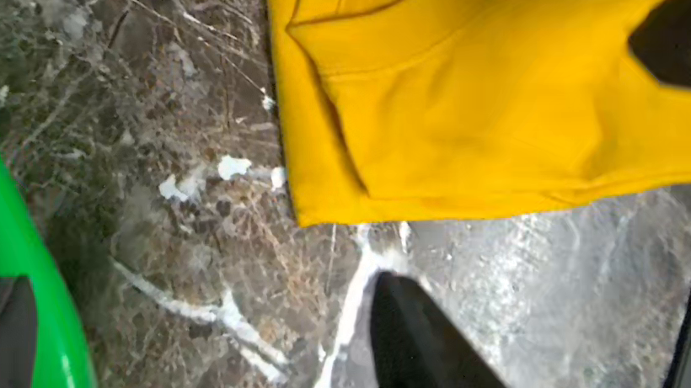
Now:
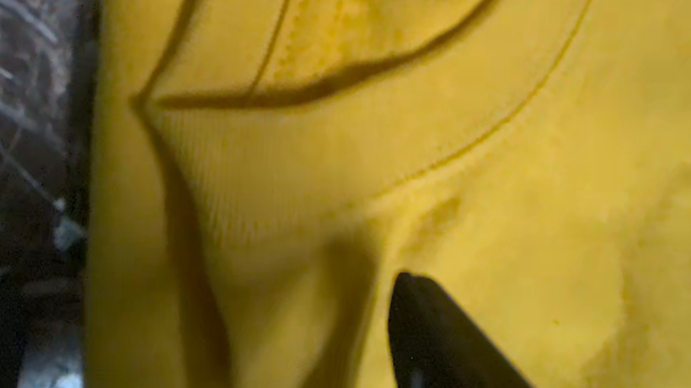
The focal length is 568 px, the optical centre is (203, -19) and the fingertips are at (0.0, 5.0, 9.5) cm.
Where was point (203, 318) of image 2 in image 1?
[330, 115]
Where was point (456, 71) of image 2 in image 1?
[436, 5]
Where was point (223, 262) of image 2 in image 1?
[331, 85]
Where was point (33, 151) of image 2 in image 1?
[249, 68]
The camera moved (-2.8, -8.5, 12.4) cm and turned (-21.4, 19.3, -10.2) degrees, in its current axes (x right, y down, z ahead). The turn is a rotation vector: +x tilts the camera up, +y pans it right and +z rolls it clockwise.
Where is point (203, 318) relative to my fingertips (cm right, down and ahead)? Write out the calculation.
Match in image 1: (330, 115)
Lens distortion: small
With the camera's turn undone = (330, 115) rotated by (21.4, -19.3, 10.2) degrees = (129, -99)
Shift in y = -99 - 318 = -417 px
Pixels from centre = -99 - (-19) = -80 px
Depth = (focal length * move down - pixels from centre * move ahead) / shift = (568 * (-8.5) - (-80) * 12.4) / (-417) = (-4828 - (-992)) / (-417) = -3836 / (-417) = 9.2 cm
Right of the camera ~ 0.0 cm
Down from the camera ~ 5.1 cm
Offset = (right, down, depth) - fingertips = (0.0, 5.1, 9.2) - (0.0, 5.0, 9.5) = (0.0, 0.1, -0.3) cm
Between the fingers? yes
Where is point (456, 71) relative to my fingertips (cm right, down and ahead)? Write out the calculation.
Match in image 1: (436, 5)
Lens distortion: small
With the camera's turn undone = (436, 5) rotated by (21.4, -19.3, 10.2) degrees = (248, -185)
Shift in y = -185 - 71 = -256 px
Pixels from centre = -185 - (-19) = -166 px
Depth = (focal length * move down - pixels from centre * move ahead) / shift = (568 * (-8.5) - (-166) * 12.4) / (-256) = (-4828 - (-2058.4)) / (-256) = -2769.6 / (-256) = 10.8 cm
Right of the camera = (x - centre x) * depth / focal length = (456 - 203) * 10.8 / 568 = 4.8 cm
Down from the camera = (y - centre y) * depth / focal length = (71 - (-19)) * 10.8 / 568 = 1.7 cm
Offset = (right, down, depth) - fingertips = (4.8, 1.7, 10.8) - (0.0, 5.0, 9.5) = (4.8, -3.3, 1.3) cm
Between the fingers? no
